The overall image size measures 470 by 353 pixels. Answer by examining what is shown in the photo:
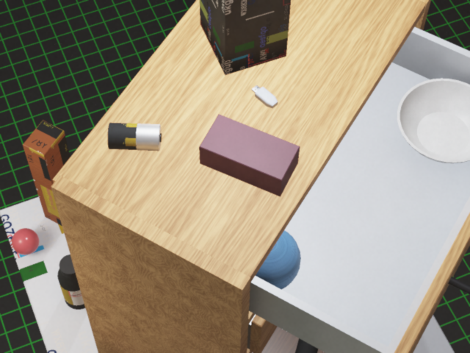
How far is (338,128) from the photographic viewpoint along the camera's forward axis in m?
1.02

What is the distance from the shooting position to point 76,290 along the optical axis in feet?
4.62

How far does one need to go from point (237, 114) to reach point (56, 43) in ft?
5.59

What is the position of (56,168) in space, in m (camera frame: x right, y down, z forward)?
(-0.249, -0.011, 1.416)

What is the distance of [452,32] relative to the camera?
8.754 feet

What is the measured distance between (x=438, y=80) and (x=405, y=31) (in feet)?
0.26

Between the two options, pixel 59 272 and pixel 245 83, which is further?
pixel 59 272

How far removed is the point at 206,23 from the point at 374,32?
0.18 meters

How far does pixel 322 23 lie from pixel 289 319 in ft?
1.06

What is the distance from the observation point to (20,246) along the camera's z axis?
1.48m

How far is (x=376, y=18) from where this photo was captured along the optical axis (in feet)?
3.58

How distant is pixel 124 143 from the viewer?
98.3 centimetres

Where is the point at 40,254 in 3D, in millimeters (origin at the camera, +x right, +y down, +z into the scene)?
(-289, 115, 1508)

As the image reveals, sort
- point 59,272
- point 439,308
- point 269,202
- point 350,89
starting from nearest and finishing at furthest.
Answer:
point 269,202 < point 350,89 < point 59,272 < point 439,308

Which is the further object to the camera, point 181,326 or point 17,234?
point 17,234

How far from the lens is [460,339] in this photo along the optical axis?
221.8 centimetres

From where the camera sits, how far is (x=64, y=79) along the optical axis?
257.8 cm

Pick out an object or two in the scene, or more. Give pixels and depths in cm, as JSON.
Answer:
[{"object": "ball", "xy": [25, 241], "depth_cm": 147.7}, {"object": "box", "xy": [46, 163], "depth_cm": 137.9}]
